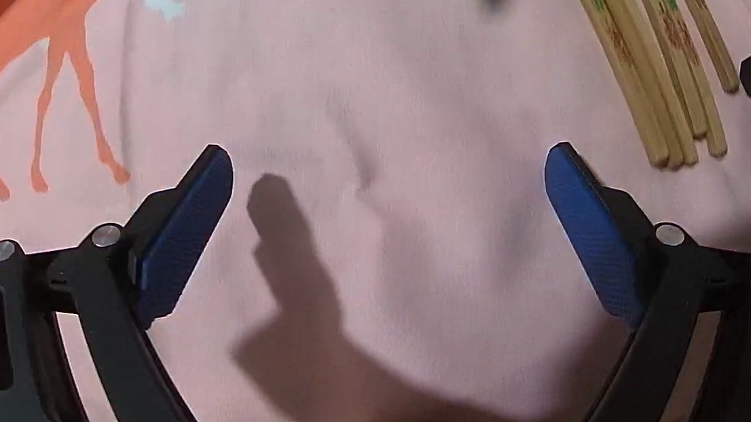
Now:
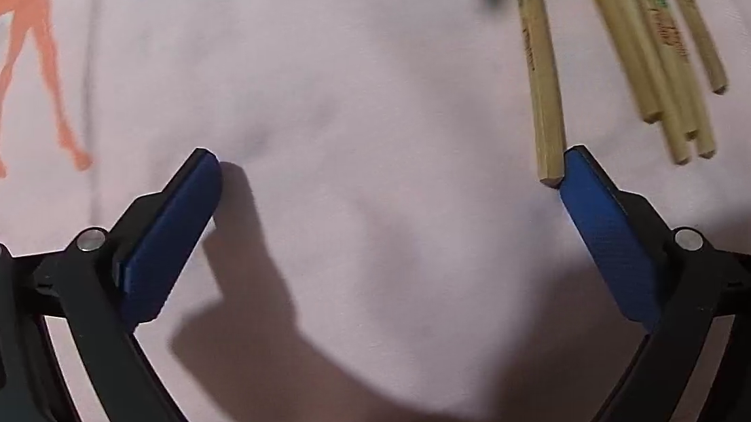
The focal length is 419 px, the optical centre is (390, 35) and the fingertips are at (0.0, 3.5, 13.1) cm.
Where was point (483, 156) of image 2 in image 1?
[495, 160]
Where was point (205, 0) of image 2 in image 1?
[232, 23]
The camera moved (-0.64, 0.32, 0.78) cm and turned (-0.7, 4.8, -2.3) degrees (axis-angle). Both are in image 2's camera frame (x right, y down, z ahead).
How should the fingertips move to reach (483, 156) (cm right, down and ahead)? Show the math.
Same point in image 1: (495, 160)
Lens distortion: small
Corrected for the turn = (495, 160) rotated by (0.7, -4.8, 2.3) degrees = (453, 156)
Parallax in x = 453 − 483 = -30 px
Pixels from centre = 453 − 390 = 63 px
Depth = (focal length × move right − pixels from centre × move ahead) / parallax = (419 × (-0.64) − 63 × 0.78) / (-30) = (-268.16 − 49.14) / (-30) = -317.3 / (-30) = 10.6 cm
Right of the camera ≈ 2.5 cm
Down from the camera ≈ 3.2 cm
Offset = (right, down, depth) − fingertips = (2.5, 3.2, 10.6) − (0.0, 3.5, 13.1) = (2.5, -0.3, -2.5) cm
Between the fingers? maybe
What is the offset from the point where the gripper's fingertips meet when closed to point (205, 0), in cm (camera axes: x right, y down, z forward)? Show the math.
Same point in image 1: (232, 23)
Lens distortion: too large to triangulate
Depth ≈ 13.8 cm
Right of the camera ≈ -6.6 cm
Down from the camera ≈ -1.3 cm
Offset = (right, down, depth) − fingertips = (-6.6, -1.3, 13.8) − (0.0, 3.5, 13.1) = (-6.6, -4.8, 0.7) cm
Between the fingers? no
